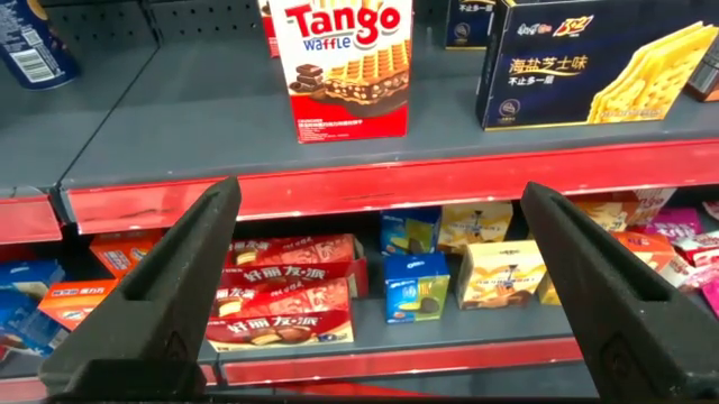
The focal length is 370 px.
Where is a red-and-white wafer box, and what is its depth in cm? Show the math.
Location: (343, 63)
Edges: (284, 71), (410, 71)
Size in the image = 410 - 284 = 126 px
Real size ≈ 8.9 cm
Distance from the camera = focal length × real size / size in the image = 370 × 8.9 / 126 = 26.1 cm
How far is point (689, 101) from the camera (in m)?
0.325
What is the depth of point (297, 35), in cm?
23.9
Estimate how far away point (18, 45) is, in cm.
36.1
